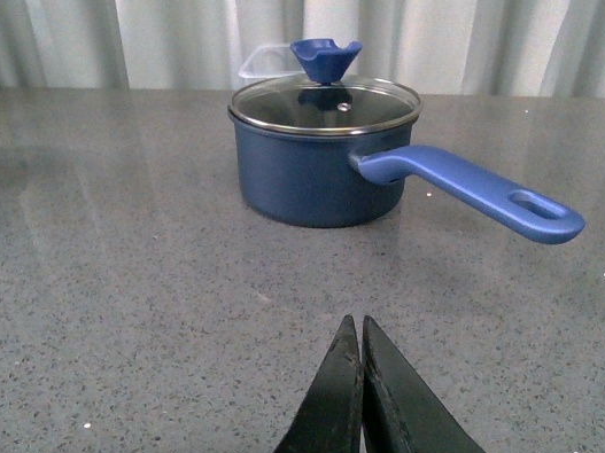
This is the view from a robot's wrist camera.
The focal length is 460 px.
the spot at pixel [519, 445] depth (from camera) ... 22 centimetres
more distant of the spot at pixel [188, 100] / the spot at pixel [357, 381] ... the spot at pixel [188, 100]
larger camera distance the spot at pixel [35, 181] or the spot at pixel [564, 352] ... the spot at pixel [35, 181]
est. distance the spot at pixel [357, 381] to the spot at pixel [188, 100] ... 72 centimetres
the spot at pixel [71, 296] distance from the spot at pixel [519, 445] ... 29 centimetres
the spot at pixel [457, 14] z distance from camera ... 70 centimetres
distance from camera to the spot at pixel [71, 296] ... 32 centimetres
